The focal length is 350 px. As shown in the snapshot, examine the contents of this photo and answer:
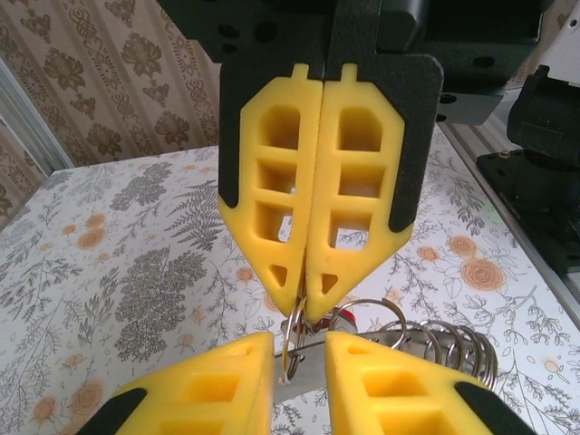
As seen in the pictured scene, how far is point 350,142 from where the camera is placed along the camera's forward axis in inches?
3.68

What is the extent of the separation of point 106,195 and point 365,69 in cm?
59.4

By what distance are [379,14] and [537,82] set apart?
32.7cm

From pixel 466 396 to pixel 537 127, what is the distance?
0.350 metres

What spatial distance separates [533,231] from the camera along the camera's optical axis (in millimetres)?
372

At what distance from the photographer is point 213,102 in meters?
0.645

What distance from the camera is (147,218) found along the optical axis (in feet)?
1.679

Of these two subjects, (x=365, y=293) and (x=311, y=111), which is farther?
(x=365, y=293)

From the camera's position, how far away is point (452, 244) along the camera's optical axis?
38.6cm

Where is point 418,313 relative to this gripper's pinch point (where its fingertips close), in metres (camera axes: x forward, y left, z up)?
(0.238, -0.116, -0.055)

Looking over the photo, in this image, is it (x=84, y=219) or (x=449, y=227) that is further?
(x=84, y=219)

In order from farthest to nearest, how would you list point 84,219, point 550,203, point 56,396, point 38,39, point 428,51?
1. point 38,39
2. point 84,219
3. point 550,203
4. point 56,396
5. point 428,51

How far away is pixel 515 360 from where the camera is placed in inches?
11.27

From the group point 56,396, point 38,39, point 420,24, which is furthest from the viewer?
point 38,39

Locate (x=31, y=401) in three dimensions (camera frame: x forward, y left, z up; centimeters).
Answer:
(32.7, 24.5, -17.2)

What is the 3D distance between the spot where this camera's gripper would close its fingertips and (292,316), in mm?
8

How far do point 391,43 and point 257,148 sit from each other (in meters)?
0.039

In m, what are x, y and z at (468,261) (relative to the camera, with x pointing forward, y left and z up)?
(0.366, -0.182, -0.045)

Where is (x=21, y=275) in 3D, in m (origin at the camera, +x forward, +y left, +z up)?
(0.462, 0.360, -0.077)

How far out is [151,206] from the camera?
53.4cm

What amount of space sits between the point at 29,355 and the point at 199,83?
47.3cm

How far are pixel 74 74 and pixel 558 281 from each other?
2.485ft

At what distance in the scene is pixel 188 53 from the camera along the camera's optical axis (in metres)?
0.587

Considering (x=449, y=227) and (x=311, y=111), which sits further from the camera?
(x=449, y=227)

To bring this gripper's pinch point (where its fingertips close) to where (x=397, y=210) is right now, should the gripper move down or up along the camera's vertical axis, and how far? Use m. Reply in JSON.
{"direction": "up", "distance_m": 0.036}

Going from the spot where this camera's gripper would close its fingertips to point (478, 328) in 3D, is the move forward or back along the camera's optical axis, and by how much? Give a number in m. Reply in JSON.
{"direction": "forward", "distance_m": 0.217}

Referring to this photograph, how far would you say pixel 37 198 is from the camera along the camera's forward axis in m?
0.606
